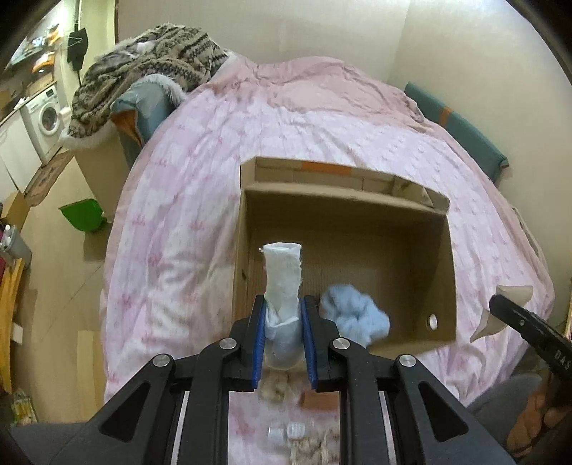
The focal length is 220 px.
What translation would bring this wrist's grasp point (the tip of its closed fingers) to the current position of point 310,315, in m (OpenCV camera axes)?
(0.013, -0.001, -0.030)

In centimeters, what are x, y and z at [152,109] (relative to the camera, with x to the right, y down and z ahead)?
(-30.7, -31.4, 37.8)

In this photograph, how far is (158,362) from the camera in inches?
2.59

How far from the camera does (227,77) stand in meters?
0.704

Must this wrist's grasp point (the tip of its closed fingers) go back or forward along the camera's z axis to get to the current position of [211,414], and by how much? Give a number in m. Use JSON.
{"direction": "back", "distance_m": 0.084}

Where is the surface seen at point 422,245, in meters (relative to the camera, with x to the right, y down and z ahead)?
(0.224, 0.004, 0.306)

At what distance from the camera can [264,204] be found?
0.854 feet

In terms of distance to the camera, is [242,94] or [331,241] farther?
[242,94]

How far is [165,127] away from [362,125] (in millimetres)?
745

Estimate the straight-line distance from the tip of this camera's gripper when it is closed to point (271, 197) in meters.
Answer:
0.143

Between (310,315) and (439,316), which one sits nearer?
(310,315)

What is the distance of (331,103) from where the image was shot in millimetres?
889

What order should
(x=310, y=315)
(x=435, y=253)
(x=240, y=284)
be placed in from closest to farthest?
1. (x=310, y=315)
2. (x=240, y=284)
3. (x=435, y=253)

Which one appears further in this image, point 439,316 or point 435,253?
point 435,253

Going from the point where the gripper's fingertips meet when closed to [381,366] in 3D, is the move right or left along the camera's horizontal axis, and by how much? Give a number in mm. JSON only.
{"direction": "right", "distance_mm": 37}

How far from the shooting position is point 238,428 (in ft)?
0.647

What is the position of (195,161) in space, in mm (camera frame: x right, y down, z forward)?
(-191, -178, 430)

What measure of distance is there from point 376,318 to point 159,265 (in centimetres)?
32.6

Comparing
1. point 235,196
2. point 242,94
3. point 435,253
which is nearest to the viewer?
point 435,253

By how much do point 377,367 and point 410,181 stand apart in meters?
0.387

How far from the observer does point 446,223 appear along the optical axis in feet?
0.824

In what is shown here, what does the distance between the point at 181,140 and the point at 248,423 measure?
532 millimetres

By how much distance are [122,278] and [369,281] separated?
1.263 ft

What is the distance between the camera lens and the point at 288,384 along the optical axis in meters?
0.227

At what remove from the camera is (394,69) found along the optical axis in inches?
47.44

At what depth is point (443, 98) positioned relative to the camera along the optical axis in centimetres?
90.1

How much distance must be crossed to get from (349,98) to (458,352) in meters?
1.209
